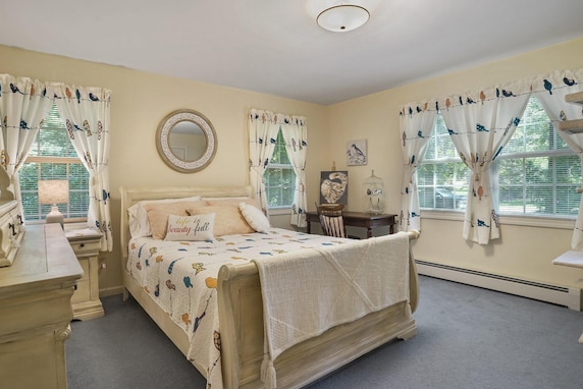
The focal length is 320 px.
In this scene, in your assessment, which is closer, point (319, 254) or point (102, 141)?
point (319, 254)

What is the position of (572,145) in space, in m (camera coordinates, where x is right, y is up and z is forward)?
(2.46, 0.44, 2.91)

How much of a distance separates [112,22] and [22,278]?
2.25 metres

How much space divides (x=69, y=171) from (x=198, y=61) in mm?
1706

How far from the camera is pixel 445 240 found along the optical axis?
3.92 m

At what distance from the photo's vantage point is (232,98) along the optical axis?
4186mm

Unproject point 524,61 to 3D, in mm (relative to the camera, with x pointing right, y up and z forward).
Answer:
(2301, 1320, 3248)

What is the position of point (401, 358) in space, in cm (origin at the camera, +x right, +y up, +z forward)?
(71, -107, 215)

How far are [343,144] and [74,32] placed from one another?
12.0 ft

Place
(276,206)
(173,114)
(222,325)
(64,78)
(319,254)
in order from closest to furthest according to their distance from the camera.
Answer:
(222,325)
(319,254)
(64,78)
(173,114)
(276,206)

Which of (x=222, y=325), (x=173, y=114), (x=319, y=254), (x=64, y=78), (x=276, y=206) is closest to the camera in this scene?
(x=222, y=325)

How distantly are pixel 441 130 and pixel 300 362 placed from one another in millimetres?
3277

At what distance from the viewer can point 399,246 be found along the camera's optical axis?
2.33 meters

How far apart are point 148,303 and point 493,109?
378 centimetres

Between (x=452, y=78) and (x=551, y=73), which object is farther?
(x=452, y=78)

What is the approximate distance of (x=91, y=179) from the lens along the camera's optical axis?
311 centimetres

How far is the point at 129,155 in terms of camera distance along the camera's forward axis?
3423 millimetres

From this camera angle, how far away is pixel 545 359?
214 cm

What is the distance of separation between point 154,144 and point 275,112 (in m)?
1.80

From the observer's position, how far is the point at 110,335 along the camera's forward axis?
243 centimetres

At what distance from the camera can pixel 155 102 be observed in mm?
3571

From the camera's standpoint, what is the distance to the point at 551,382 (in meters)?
1.91

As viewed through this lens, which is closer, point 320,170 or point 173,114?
point 173,114
